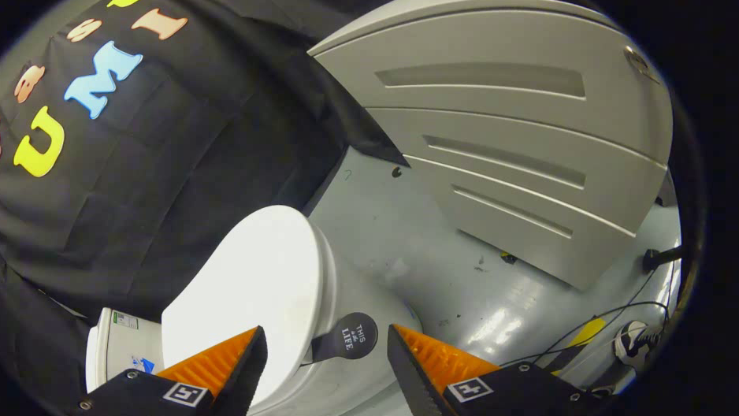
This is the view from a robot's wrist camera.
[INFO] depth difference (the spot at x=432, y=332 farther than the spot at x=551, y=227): 25.0 centimeters
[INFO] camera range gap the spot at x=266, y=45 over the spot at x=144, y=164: 11.6 centimeters
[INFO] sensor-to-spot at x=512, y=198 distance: 29.2 centimeters
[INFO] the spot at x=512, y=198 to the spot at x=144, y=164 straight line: 113.9 centimeters
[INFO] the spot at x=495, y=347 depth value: 41.8 centimeters
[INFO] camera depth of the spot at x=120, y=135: 61.0 centimeters
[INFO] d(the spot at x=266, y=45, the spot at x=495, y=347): 137.7 centimeters
